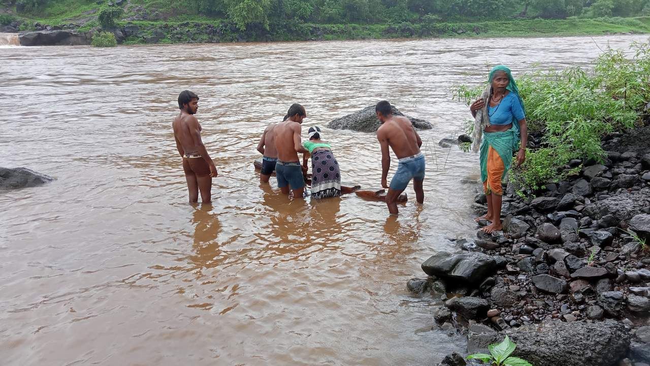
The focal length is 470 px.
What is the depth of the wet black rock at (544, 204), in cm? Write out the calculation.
Edges: (529, 204), (557, 204)
Actual span ≈ 33.1 cm
Span in pixels = 557 - 529 = 28 px
Depth = focal length · actual span / span in pixels = 470 · 33.1 / 28 = 555.6 cm
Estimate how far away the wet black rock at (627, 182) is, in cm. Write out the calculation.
Edges: (612, 181), (640, 180)
Actual span ≈ 33.3 cm
Span in pixels = √((640 - 612)² + (181 - 180)²) = 28 px
Depth = focal length · actual span / span in pixels = 470 · 33.3 / 28 = 559.0 cm
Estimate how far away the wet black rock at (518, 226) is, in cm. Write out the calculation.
Edges: (503, 220), (528, 230)
Actual span ≈ 30.0 cm
Span in pixels = √((528 - 503)² + (230 - 220)²) = 27 px
Depth = focal length · actual span / span in pixels = 470 · 30.0 / 27 = 522.2 cm
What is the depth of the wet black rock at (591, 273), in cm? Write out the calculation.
Edges: (572, 273), (607, 275)
Actual span ≈ 29.8 cm
Span in pixels = √((607 - 572)² + (275 - 273)²) = 35 px
Depth = focal length · actual span / span in pixels = 470 · 29.8 / 35 = 400.2 cm
